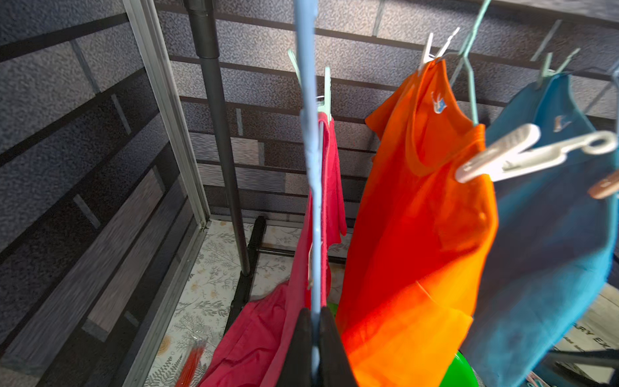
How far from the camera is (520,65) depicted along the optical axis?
0.476m

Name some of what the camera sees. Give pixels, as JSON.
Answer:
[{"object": "light blue hanger", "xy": [316, 218]}]

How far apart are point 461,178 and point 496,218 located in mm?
34

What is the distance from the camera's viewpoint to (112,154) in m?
0.406

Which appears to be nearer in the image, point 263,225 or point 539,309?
point 539,309

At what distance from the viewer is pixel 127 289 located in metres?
0.483

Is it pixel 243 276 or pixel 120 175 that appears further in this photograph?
pixel 243 276

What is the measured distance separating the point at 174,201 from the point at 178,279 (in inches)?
8.24

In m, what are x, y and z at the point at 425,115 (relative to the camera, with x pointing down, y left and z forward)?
(-0.085, -0.136, 0.259)

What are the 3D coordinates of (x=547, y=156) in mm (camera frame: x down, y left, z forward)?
(-24, -162, 150)

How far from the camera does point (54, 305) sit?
33.5 centimetres

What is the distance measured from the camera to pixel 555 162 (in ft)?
0.484

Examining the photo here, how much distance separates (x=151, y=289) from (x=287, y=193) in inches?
16.93

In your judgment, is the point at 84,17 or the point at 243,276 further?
the point at 243,276

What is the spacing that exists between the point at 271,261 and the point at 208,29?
57.9cm

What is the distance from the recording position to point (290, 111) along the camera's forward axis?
55.4 cm

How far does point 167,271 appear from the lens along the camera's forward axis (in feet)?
2.079

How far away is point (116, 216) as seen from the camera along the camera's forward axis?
0.431 meters
